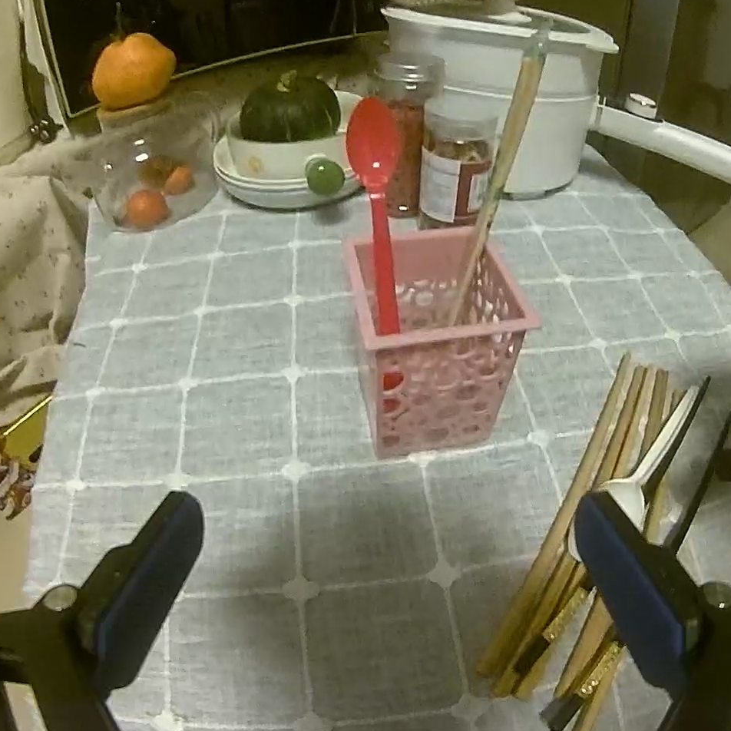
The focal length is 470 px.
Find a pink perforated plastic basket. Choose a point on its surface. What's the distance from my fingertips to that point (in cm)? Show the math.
Where the fingertips would meet: at (386, 491), depth ≈ 13.1 cm
Pink perforated plastic basket: at (435, 382), depth ≈ 21.5 cm
Forward = object depth − fingertip depth = 21.5 − 13.1 = 8.4 cm
Right of the fingertips ≈ 2.3 cm
Down from the fingertips ≈ -2.8 cm
Distance = √(forward² + right² + down²) = √(8.4² + 2.3² + (-2.8)²) = 9.1 cm
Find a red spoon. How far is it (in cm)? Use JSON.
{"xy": [371, 140], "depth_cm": 21.2}
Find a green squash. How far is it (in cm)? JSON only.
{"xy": [290, 109], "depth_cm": 37.8}
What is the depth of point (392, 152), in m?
0.22
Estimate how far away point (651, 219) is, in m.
0.43
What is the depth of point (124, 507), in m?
0.23
